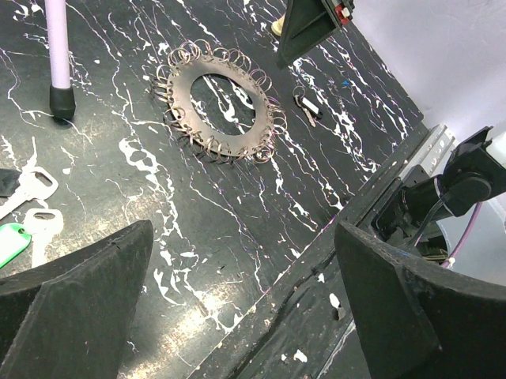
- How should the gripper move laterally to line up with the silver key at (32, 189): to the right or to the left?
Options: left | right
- left
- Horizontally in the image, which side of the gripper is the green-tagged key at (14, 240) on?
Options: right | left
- left
